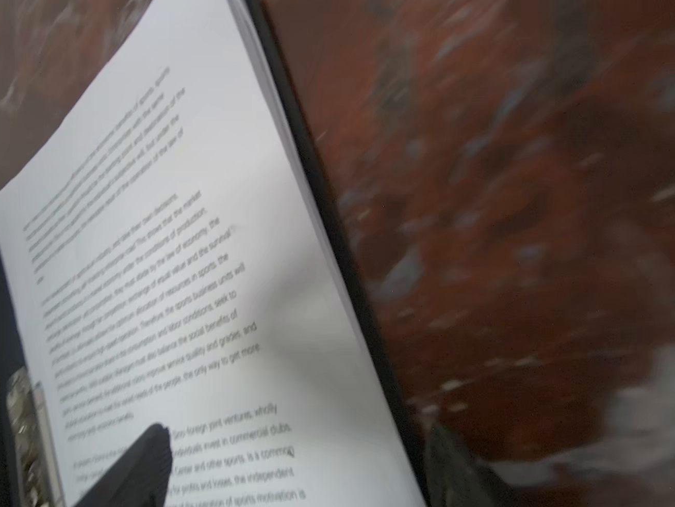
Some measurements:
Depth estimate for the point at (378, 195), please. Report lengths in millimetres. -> Around 105 millimetres
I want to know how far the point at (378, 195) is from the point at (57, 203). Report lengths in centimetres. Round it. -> Around 18 centimetres
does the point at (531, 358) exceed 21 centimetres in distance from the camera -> No
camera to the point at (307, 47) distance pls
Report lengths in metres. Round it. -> Around 0.11 metres
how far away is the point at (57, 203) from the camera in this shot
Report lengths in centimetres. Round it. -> Around 17 centimetres
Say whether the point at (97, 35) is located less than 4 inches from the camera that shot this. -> No
